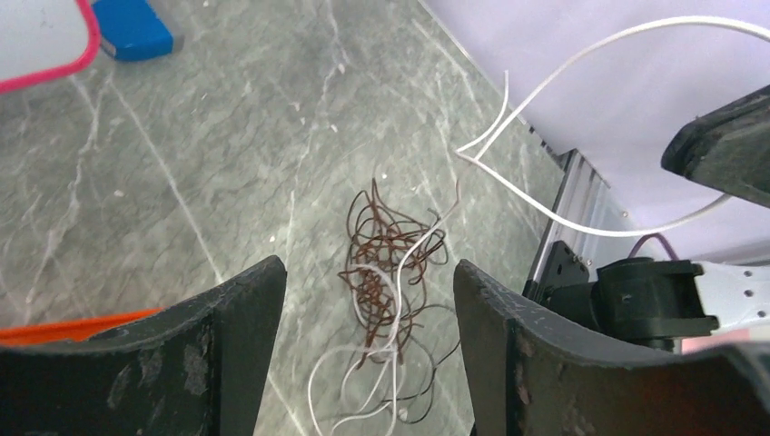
The forward offset of the blue eraser from the gripper's fingertips along the tool axis is 19.9 cm.
The TCP must translate sideways to align with the blue eraser, by 17.1 cm left.
The left/right gap between the gripper fingers and the orange tray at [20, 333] measures 17.8 cm left.
